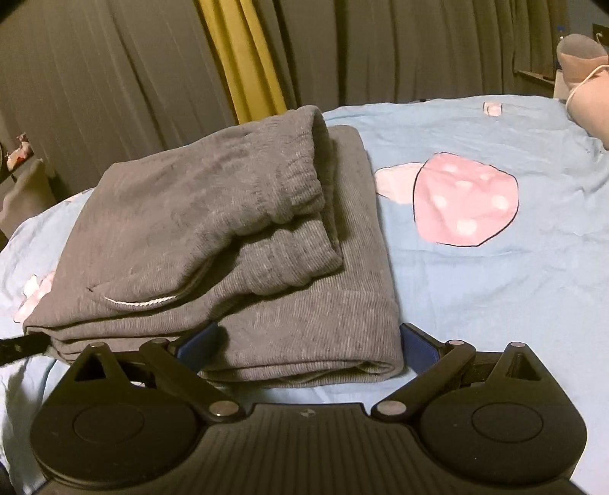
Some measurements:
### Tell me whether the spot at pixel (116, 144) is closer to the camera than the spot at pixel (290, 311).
no

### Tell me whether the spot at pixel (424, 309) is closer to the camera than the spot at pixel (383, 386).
no

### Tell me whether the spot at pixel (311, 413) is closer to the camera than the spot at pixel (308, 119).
yes

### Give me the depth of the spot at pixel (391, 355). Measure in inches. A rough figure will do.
5

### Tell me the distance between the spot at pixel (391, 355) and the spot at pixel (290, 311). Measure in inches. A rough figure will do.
2

